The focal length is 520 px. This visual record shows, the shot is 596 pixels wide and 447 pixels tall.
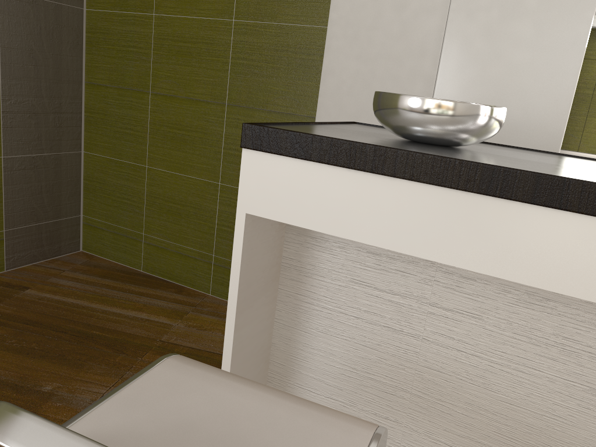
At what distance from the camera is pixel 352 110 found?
240 cm

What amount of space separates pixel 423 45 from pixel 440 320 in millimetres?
1421

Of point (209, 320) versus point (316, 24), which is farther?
point (209, 320)

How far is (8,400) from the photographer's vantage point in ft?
6.15

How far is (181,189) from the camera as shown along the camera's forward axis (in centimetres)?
294

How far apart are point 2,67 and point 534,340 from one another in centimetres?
277

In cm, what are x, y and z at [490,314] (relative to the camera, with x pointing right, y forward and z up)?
(43, 114, -20)

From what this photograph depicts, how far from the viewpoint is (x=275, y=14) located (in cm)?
248

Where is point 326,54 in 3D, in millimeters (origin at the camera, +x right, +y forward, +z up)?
(132, 2406, 788)

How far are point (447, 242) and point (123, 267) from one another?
8.72ft

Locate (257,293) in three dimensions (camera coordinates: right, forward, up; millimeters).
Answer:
(-101, 1285, -173)

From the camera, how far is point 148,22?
9.29 ft

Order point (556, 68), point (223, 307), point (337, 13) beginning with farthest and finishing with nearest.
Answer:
point (223, 307) > point (337, 13) > point (556, 68)

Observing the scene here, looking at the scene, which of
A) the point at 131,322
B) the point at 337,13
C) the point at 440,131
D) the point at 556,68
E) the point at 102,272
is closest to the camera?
the point at 440,131

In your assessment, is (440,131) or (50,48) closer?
(440,131)

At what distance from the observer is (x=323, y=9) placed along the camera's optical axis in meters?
2.37

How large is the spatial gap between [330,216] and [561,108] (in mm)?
1425

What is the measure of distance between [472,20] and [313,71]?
0.73m

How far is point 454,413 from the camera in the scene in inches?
48.2

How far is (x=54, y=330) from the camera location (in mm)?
2382

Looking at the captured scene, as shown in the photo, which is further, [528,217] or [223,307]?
[223,307]

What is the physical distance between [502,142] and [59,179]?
8.20 ft

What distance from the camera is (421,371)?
1.24m
